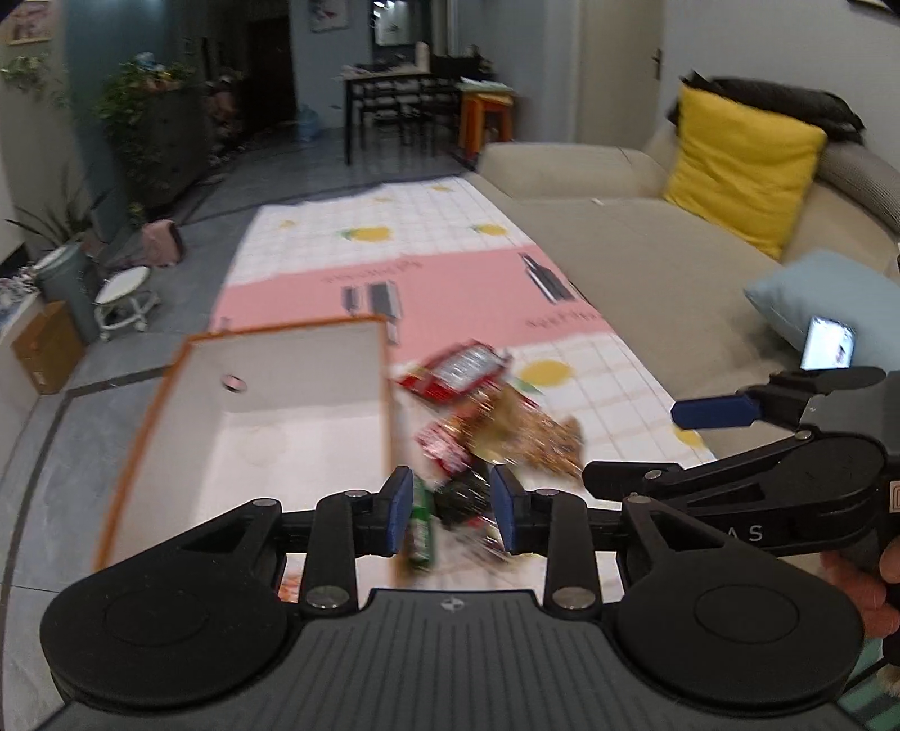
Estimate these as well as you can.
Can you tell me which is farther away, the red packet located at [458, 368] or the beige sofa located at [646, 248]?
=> beige sofa
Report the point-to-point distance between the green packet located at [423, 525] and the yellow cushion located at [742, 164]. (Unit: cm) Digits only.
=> 109.6
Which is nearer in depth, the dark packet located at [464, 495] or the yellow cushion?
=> dark packet
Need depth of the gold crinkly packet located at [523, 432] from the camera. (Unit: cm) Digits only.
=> 39.2
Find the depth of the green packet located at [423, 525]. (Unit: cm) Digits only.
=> 32.4
